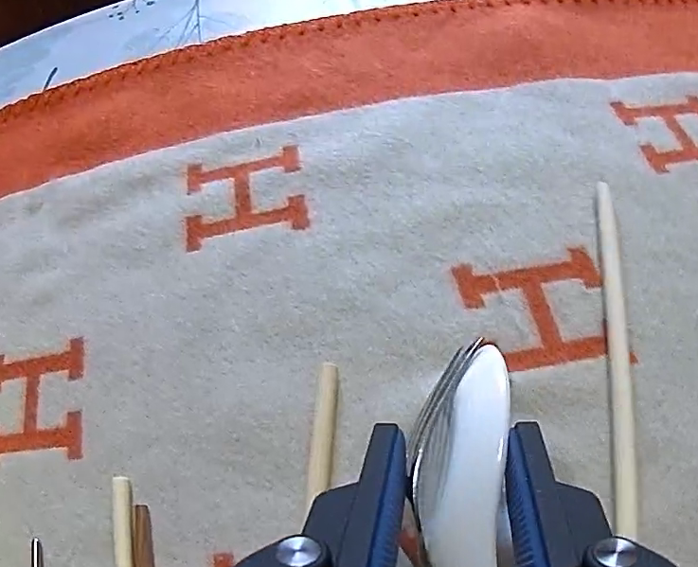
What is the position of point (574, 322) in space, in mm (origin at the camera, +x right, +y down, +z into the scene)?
(68, 12, 168)

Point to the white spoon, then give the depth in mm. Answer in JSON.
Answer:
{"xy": [474, 470], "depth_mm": 133}

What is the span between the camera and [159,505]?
0.157m

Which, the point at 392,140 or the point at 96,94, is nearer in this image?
the point at 392,140

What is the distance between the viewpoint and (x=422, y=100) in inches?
9.12

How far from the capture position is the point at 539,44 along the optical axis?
0.244 metres

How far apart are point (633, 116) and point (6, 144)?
0.308 metres

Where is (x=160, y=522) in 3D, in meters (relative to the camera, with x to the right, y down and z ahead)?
(-0.057, 0.068, 0.154)

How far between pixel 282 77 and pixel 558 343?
0.172 m

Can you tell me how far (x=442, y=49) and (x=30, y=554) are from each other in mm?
261

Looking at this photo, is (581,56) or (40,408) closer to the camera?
(40,408)

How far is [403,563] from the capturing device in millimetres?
139

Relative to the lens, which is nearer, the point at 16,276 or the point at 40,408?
the point at 40,408

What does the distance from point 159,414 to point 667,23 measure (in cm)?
29.5

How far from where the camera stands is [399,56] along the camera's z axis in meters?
0.252

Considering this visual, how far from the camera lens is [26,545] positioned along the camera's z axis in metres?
0.154

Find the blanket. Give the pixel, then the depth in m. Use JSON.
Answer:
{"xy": [687, 241], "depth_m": 0.177}

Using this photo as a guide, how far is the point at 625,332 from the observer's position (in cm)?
16.3

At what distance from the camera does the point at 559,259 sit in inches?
7.13
